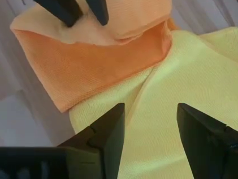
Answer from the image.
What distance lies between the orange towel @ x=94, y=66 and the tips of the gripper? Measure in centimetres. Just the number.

14.2

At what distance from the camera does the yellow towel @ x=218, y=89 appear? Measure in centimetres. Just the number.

25.7

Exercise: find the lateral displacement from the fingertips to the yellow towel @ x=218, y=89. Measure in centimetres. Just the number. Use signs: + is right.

10.7

